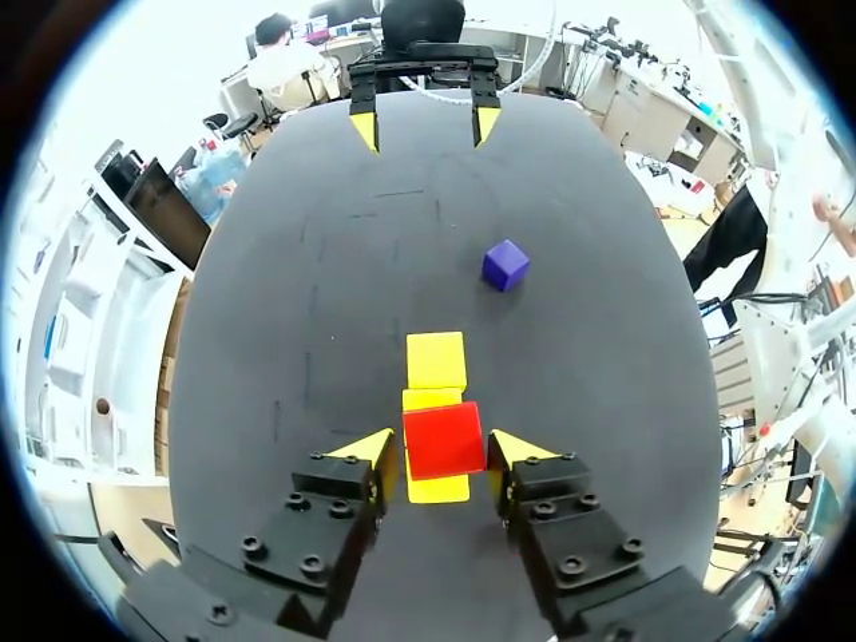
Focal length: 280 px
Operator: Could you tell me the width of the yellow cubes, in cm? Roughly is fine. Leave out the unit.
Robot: 3
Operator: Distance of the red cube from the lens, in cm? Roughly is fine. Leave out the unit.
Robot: 11
